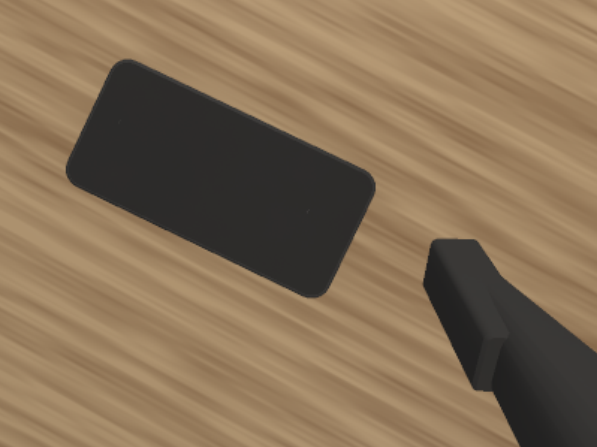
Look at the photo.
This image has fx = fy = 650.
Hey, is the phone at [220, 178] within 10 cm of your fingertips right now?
No
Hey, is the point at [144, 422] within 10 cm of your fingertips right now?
No
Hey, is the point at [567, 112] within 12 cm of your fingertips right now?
No
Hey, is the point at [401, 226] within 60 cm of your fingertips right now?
Yes
